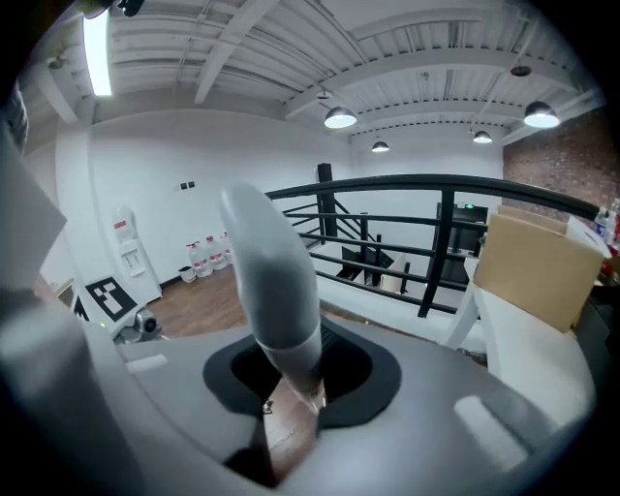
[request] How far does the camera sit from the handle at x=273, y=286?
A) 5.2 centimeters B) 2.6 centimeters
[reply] A
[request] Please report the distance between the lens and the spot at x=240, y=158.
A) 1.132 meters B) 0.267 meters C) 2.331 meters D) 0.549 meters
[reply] C
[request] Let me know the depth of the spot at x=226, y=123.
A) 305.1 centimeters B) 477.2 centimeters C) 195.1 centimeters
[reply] C
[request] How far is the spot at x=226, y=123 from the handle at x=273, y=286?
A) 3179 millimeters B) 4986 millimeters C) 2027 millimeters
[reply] A
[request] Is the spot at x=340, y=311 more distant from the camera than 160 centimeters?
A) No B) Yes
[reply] A
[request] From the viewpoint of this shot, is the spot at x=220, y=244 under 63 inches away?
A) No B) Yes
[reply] A
